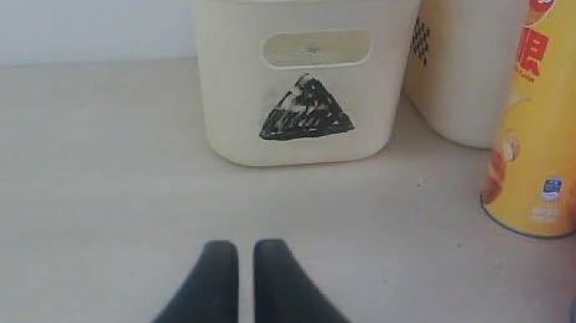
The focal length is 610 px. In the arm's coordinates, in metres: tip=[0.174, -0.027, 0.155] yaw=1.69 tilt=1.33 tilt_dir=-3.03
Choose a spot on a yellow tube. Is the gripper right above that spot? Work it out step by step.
Yellow tube: pixel (565, 71)
Spot straight below the gripper: below the picture
Error right in the picture ≈ 0.182 m
Error up in the picture ≈ 0.232 m
Picture right, in the arm's axes = (cos(yaw), sin(yaw)) = (cos(1.69), sin(1.69)) = (-0.119, 0.993)
Picture up, in the arm's axes = (-sin(yaw), cos(yaw)) = (-0.993, -0.119)
Move = error right * picture right + error up * picture up = 0.182 * (-0.119, 0.993) + 0.232 * (-0.993, -0.119) = (-0.252, 0.153) m
Goal = tip + move = (0.174, -0.027) + (-0.252, 0.153) = (-0.078, 0.126) m
Length of the move = sqrt((-0.252)^2 + 0.153^2) = 0.295 m
Lined up (within 0.02 m)? 0.295 >= 0.02, so no
